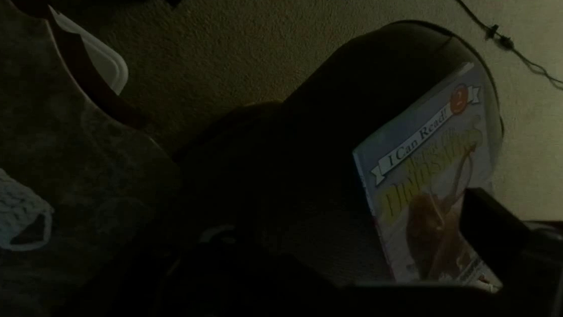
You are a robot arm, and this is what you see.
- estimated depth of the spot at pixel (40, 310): 32.3 cm
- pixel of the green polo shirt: Not in view
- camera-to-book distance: 31.7 cm
